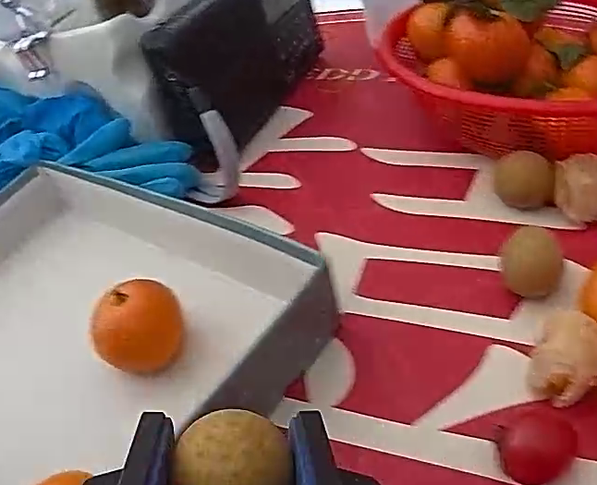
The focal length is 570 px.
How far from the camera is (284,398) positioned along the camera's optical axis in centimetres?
19.7

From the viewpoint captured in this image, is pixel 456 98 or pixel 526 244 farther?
pixel 456 98

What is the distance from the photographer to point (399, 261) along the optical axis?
0.777 feet

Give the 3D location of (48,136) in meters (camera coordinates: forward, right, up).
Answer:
(0.320, -0.151, 0.067)

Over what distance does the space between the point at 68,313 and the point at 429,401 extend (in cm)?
17.0

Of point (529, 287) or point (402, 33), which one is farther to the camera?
point (402, 33)

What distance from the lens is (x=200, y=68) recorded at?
288 mm

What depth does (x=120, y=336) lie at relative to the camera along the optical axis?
0.199 m

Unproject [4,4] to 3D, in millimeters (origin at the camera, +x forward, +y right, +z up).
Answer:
(281, -167, 144)

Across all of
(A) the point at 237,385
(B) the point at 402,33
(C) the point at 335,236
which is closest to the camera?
(A) the point at 237,385

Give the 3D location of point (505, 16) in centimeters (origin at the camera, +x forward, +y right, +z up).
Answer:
(24.5, 10.0, 10.8)

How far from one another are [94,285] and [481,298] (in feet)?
0.583

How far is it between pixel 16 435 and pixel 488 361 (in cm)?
18.6

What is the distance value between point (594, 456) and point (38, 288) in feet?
0.861

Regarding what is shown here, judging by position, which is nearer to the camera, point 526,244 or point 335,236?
point 526,244

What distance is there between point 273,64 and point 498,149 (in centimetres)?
16.2

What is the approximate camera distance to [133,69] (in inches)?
11.76

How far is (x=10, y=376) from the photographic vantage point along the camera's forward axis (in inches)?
9.06

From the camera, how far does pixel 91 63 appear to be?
298 millimetres

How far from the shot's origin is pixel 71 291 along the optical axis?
26.6cm

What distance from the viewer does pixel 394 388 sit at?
0.624ft

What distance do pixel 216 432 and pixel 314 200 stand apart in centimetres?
18.7

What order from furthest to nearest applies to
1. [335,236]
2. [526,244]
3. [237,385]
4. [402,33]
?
[402,33], [335,236], [526,244], [237,385]
